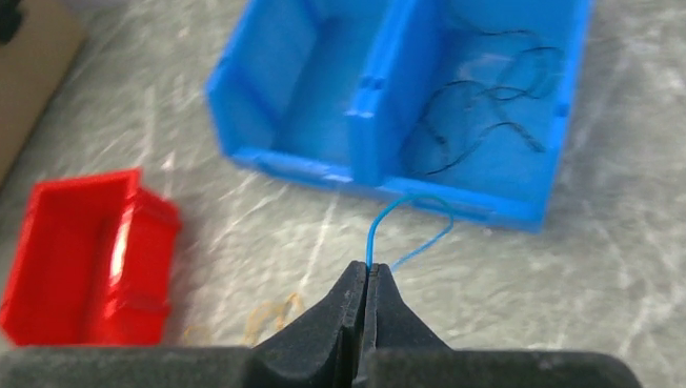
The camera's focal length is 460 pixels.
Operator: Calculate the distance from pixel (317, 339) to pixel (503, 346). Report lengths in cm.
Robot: 33.2 centimeters.
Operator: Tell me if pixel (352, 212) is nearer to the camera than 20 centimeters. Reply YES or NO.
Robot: NO.
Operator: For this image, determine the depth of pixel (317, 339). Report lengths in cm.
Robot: 8.2 centimeters.
